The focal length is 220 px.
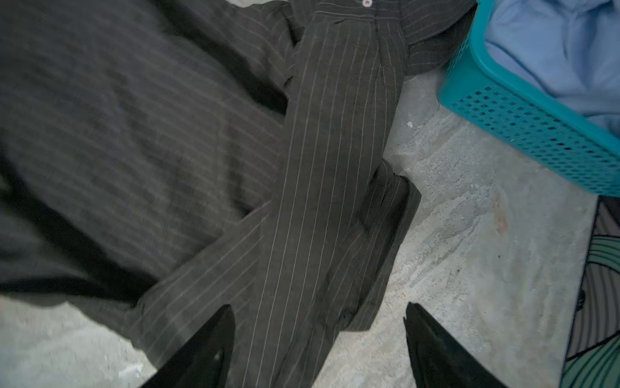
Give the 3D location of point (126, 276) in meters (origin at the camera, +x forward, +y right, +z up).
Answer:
(0.223, -0.195, -0.082)

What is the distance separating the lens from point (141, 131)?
0.23m

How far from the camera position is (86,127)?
0.770ft

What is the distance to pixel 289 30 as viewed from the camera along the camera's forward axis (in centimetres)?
27.8

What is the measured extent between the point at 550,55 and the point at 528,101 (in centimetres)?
12.4

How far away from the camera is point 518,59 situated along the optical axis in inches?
11.03

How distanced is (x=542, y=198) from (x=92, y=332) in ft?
1.89

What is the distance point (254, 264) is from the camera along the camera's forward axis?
0.22 metres

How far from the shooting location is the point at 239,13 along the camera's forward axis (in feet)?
0.92

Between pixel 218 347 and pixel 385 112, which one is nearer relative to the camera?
pixel 218 347

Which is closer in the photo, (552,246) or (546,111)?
(546,111)

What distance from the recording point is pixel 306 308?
0.707ft

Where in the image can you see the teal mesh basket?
(523, 123)

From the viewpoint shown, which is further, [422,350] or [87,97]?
[87,97]

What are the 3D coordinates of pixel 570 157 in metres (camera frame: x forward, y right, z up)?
(0.267, 0.312, 0.038)

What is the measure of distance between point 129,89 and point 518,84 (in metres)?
0.38

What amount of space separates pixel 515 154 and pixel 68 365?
582 millimetres

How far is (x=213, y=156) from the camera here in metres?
0.22
